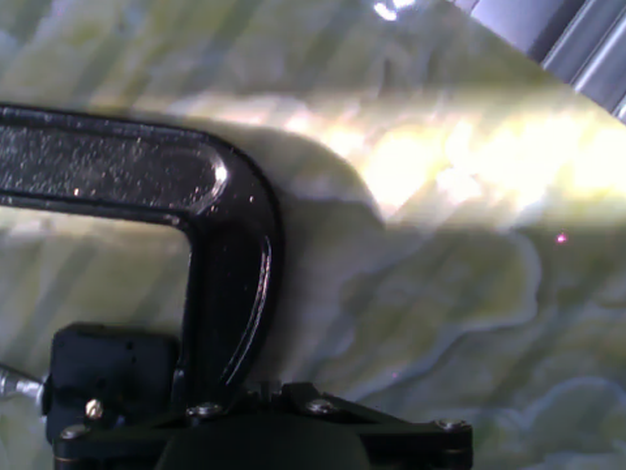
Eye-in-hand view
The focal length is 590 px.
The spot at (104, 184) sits 24.9 cm from the camera.
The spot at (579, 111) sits 26.4 cm from the camera.
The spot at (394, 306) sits 27.2 cm from the camera.
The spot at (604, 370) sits 27.7 cm from the camera.
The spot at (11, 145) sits 24.6 cm from the camera.
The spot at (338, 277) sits 27.0 cm from the camera.
